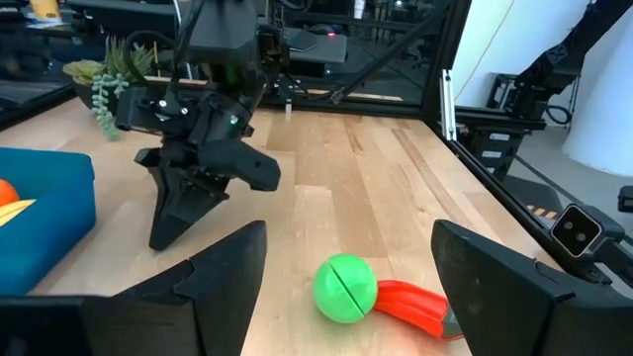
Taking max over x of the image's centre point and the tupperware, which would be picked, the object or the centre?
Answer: the centre
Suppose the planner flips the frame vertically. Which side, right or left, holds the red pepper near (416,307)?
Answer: right
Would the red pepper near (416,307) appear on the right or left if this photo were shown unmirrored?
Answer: right
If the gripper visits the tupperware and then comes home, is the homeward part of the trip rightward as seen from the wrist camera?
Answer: yes
